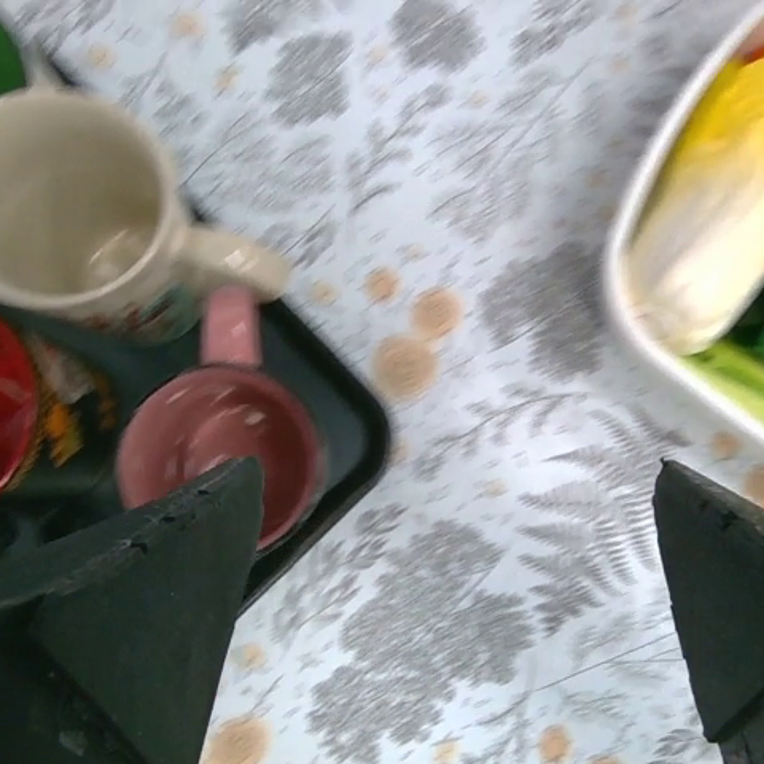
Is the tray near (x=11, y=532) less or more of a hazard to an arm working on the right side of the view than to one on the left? less
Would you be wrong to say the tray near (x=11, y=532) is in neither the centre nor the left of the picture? yes
